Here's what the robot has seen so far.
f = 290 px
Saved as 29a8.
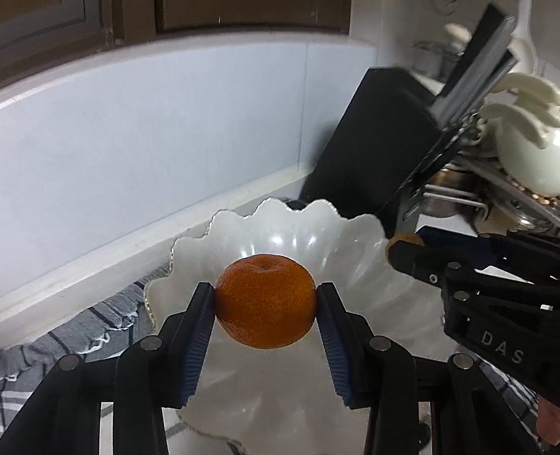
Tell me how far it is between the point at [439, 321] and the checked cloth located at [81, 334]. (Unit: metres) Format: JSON {"value_m": 0.372}
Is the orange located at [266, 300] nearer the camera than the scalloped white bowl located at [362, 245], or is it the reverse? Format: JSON {"value": "orange"}
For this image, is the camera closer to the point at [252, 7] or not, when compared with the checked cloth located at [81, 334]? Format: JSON {"value": false}
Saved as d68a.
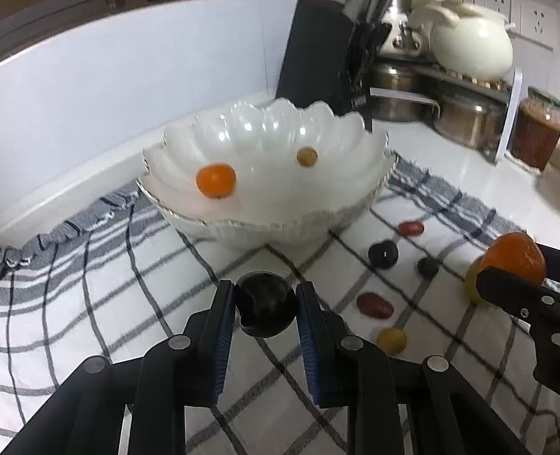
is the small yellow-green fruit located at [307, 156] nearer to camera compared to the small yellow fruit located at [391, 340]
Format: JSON {"value": false}
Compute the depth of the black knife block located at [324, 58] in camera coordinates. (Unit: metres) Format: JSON {"value_m": 0.354}
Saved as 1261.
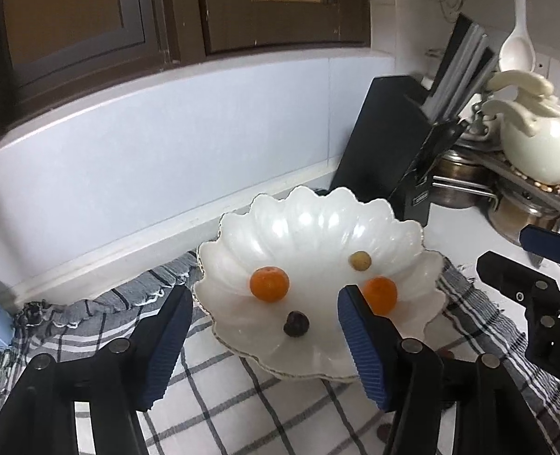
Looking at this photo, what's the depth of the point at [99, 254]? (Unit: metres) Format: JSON {"value_m": 0.348}
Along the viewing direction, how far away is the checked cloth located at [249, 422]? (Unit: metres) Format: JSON {"value_m": 0.234}
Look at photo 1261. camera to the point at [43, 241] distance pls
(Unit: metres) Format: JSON {"value_m": 0.288}
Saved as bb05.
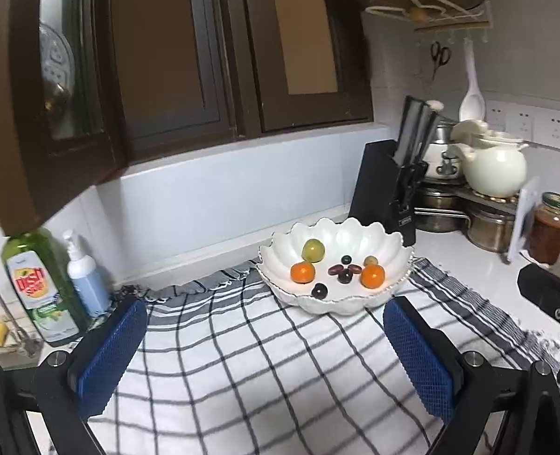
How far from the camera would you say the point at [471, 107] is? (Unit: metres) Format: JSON {"value_m": 0.525}
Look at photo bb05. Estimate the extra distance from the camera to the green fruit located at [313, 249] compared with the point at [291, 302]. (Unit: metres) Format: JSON {"value_m": 0.138}
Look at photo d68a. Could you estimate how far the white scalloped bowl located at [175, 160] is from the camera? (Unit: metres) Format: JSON {"value_m": 0.345}
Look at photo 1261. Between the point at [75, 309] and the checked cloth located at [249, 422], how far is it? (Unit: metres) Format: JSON {"value_m": 0.277}
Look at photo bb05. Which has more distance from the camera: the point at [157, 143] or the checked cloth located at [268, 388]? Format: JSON {"value": "point at [157, 143]"}
